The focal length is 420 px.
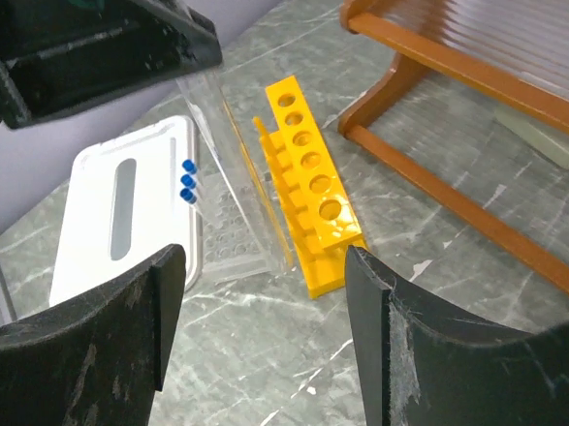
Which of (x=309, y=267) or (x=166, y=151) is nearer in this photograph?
(x=309, y=267)

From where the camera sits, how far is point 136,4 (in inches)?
6.28

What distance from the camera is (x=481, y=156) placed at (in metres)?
0.471

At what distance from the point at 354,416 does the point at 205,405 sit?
6.01 inches

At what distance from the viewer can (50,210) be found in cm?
65.9

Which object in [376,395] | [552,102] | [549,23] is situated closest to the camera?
[376,395]

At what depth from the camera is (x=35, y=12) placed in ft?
0.485

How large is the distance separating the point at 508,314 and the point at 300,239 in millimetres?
215

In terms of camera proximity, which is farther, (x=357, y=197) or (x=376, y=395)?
(x=357, y=197)

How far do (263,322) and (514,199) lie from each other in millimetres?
294

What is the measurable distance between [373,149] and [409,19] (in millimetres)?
146

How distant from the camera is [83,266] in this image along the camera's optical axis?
559mm

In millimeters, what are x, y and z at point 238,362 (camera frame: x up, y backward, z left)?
(-158, -446, 48)

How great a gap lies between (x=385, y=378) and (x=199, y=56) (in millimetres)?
145

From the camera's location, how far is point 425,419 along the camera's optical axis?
7.5 centimetres

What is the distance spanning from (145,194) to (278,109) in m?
0.237

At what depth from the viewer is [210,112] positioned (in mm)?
204

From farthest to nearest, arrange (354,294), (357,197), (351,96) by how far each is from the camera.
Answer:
1. (351,96)
2. (357,197)
3. (354,294)

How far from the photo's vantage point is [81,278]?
1.805 ft

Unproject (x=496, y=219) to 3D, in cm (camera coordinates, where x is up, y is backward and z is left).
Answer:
(-0.6, -41.0, -20.7)

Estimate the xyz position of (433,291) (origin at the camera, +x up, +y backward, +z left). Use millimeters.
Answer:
(-78, -419, -148)

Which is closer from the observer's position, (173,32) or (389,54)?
(173,32)

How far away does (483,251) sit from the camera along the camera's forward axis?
0.422m
